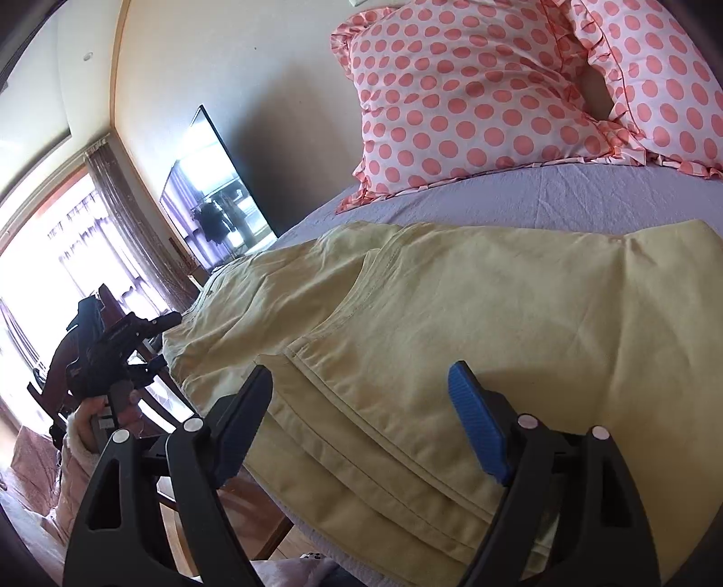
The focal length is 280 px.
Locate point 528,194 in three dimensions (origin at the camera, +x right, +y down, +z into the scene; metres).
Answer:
(0.170, -0.102, 0.235)

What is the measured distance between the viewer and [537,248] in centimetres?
14.8

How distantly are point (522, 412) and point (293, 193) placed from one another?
961 mm

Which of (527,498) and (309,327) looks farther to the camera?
(309,327)

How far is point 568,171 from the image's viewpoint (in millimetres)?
235

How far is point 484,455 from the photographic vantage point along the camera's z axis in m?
0.070

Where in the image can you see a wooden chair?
(59, 361)

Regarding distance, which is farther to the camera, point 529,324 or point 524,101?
point 524,101

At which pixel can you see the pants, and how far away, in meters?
(475, 325), 0.132 meters

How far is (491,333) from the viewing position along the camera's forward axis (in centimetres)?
12.2

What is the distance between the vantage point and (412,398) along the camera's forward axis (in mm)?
114

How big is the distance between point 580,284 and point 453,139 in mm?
296

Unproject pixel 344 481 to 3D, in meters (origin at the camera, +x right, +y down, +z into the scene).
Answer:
(-0.007, 0.075, 0.093)

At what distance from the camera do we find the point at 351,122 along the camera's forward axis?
23.49 inches

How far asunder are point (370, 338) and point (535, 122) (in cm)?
33.4

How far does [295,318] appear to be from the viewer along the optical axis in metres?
0.217

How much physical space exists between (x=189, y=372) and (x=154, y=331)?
0.321ft

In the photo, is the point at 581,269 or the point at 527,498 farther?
the point at 581,269

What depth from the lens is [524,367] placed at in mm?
99
